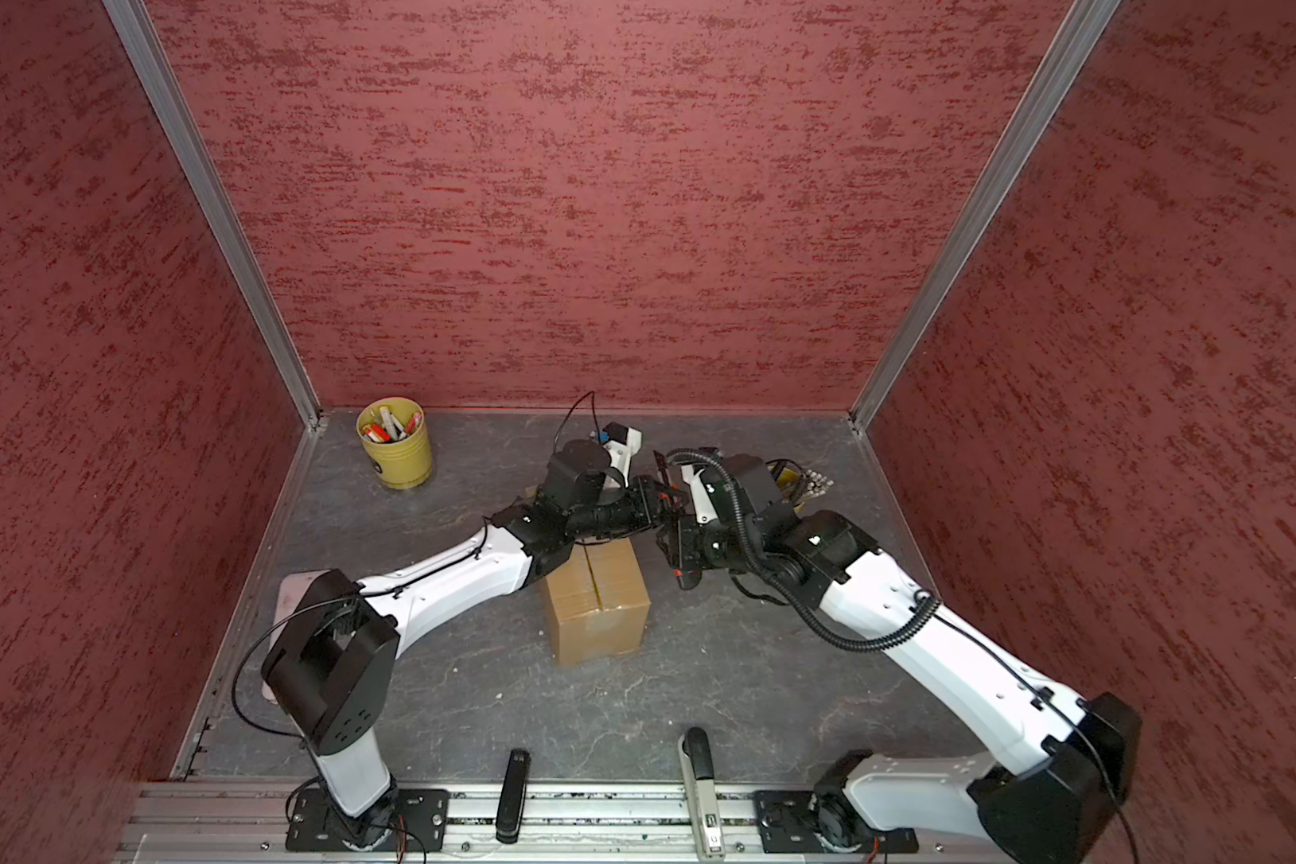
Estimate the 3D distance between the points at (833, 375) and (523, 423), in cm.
65.2
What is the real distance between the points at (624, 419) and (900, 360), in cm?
55.1
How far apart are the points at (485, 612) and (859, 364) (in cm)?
88.8
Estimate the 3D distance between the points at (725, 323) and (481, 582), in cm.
75.3
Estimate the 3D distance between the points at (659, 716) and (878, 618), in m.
0.452
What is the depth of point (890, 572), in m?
0.504
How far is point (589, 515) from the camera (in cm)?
69.1
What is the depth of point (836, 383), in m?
1.213
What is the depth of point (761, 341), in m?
1.122
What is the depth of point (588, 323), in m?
1.086
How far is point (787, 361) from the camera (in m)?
1.161
